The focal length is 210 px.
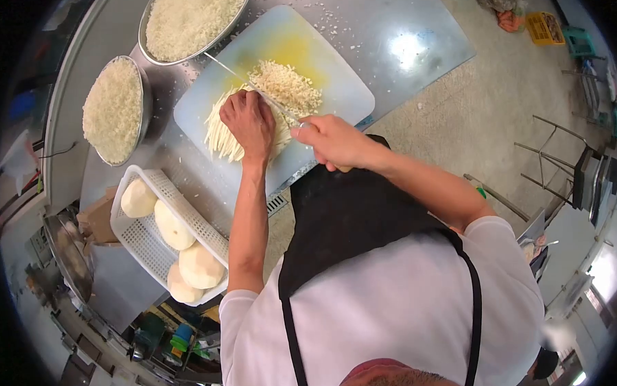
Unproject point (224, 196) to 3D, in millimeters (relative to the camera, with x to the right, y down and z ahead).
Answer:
(-238, 10, 565)

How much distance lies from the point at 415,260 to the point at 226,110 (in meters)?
0.40

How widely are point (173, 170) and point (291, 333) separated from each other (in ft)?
1.88

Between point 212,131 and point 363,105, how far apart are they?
13.56 inches

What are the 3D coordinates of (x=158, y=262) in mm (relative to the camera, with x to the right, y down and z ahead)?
(-571, 257, 616)

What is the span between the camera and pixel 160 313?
127.42 inches

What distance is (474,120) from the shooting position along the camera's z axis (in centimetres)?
127.5

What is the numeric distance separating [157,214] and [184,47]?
1.457 feet

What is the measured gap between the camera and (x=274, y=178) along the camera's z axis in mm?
500

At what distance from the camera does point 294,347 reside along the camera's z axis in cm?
16.7

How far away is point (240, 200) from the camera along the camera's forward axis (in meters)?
0.41

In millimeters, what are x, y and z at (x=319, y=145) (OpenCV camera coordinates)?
(15, -67, 292)

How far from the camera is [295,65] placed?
1.302ft

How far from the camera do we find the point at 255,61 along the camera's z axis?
393 mm

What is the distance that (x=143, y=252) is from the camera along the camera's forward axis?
581 mm

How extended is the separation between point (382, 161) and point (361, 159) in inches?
1.14

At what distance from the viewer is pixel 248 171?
404 mm

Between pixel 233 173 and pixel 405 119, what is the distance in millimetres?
1225
